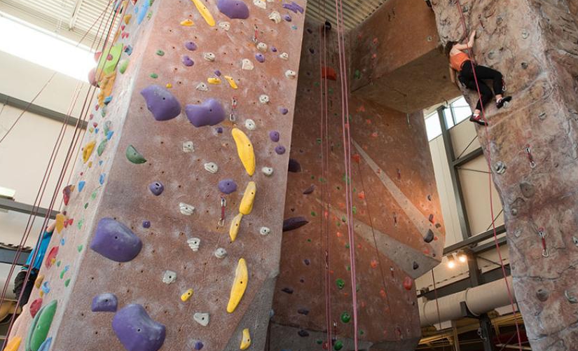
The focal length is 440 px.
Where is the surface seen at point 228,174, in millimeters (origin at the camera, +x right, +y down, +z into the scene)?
(-316, -6, 2446)

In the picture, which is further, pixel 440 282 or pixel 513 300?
pixel 440 282

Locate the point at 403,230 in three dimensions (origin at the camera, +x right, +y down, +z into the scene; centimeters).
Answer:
(121, 58, 457)

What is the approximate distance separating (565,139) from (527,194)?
1.38 feet

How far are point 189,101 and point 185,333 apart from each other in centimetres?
119

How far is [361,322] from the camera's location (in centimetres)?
384

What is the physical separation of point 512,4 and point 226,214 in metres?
2.68

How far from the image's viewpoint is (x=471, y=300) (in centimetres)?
660

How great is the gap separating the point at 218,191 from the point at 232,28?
3.71 ft

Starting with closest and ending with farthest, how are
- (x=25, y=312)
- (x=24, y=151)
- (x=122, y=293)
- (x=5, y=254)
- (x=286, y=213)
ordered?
(x=122, y=293), (x=25, y=312), (x=286, y=213), (x=5, y=254), (x=24, y=151)

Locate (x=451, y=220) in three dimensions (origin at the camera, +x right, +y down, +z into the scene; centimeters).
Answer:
(332, 91, 875)

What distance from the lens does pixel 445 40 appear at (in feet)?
12.3

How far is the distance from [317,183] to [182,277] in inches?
87.3

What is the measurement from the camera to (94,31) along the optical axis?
31.4 ft

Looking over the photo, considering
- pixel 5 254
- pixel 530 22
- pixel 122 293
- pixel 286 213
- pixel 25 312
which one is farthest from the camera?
pixel 5 254

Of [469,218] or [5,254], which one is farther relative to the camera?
[469,218]

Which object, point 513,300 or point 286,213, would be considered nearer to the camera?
point 286,213

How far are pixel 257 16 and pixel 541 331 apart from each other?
2680 millimetres

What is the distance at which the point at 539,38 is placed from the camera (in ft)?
9.69

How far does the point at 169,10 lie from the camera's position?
2714 millimetres

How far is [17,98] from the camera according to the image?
8.22 meters

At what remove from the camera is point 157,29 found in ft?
8.60

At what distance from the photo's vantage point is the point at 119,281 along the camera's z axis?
2016mm
